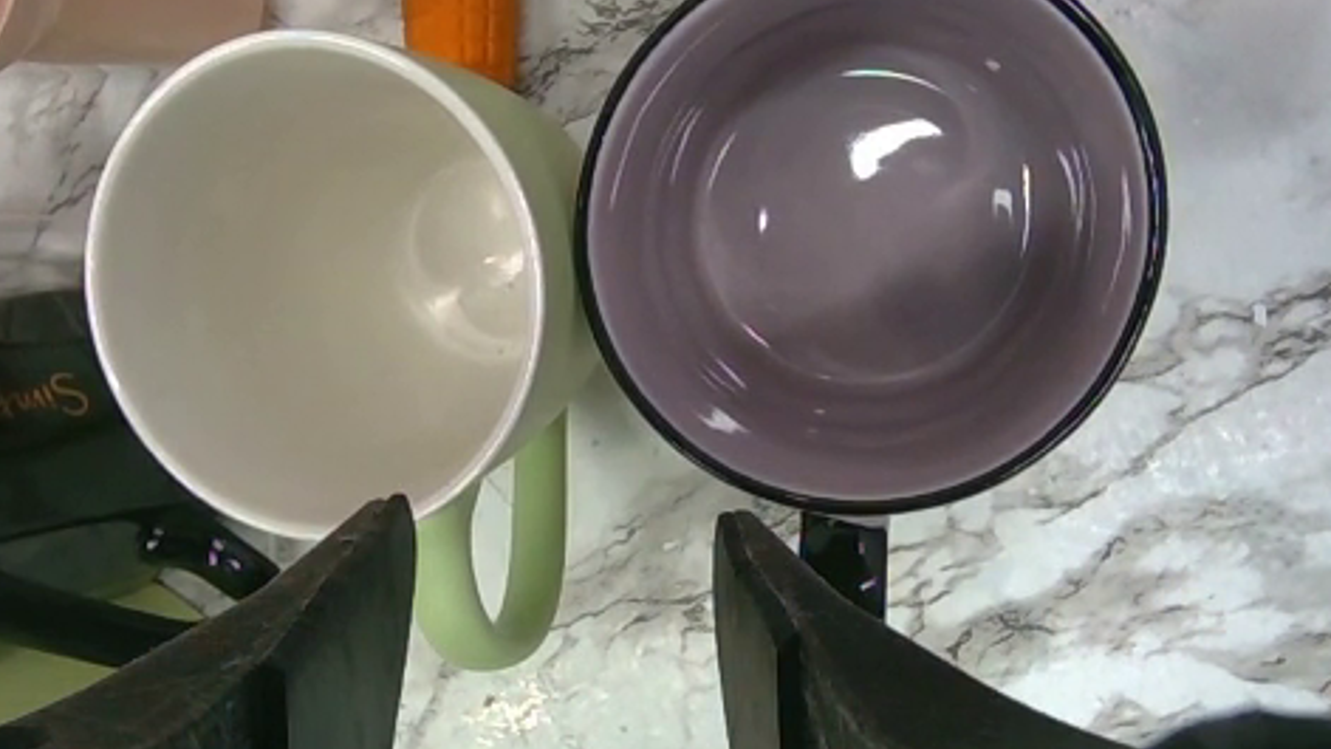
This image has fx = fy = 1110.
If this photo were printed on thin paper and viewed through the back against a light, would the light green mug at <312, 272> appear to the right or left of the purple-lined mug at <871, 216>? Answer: right
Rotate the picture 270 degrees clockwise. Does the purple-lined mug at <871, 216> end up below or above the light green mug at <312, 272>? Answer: above
